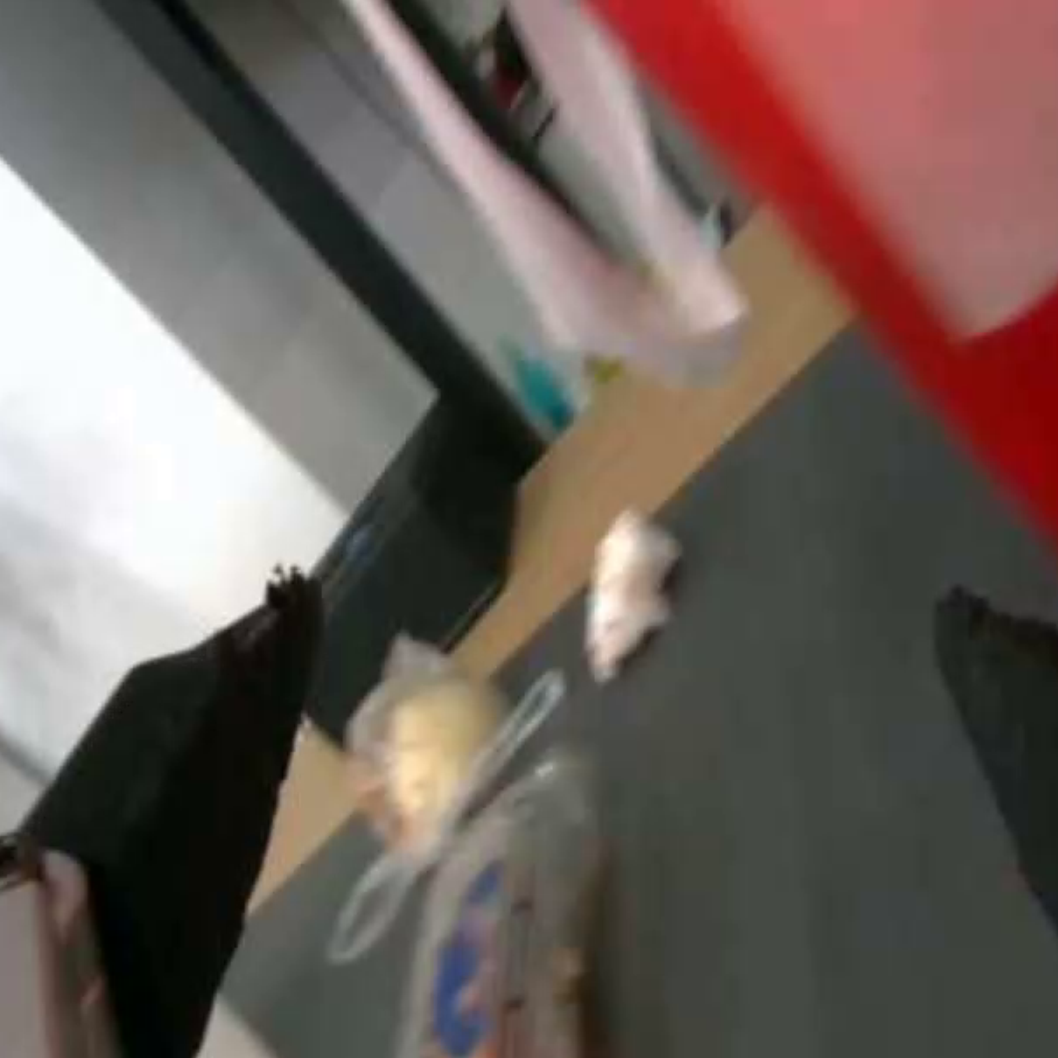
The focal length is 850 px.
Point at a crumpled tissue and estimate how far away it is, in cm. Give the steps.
Pixel: (632, 583)
Edges: (587, 591), (670, 605)
Size in the image = sqrt((670 - 587)^2 + (605 - 591)^2) = 84 px
Actual size ≈ 4.4 cm
Distance = focal length * actual size / size in the image = 850 * 4.4 / 84 = 44.5 cm
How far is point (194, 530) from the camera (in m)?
0.84
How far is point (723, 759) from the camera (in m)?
0.35
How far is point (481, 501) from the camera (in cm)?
68.6
